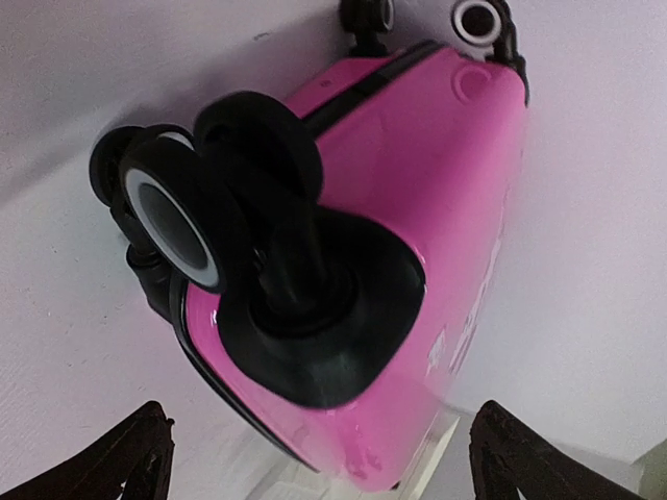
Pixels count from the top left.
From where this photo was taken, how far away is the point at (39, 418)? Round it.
17 centimetres

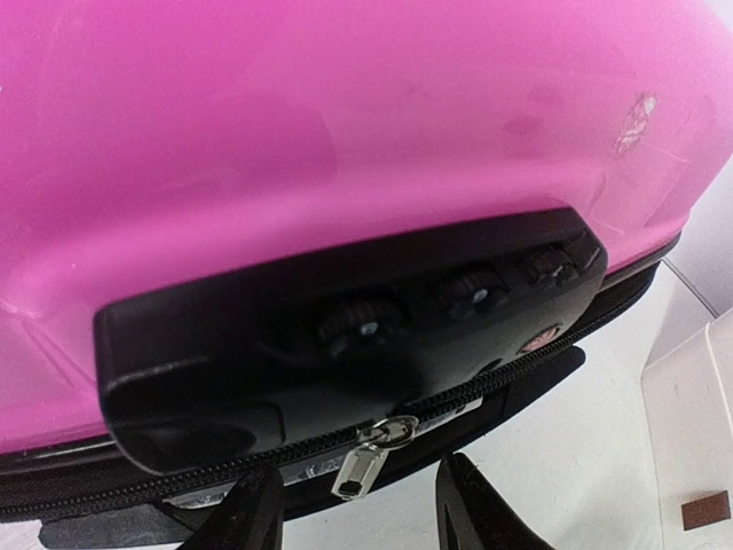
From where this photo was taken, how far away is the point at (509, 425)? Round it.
23 centimetres

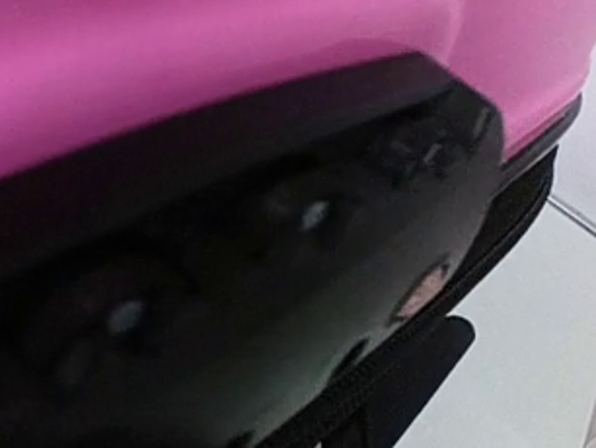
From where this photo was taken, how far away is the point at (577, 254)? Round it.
40 centimetres

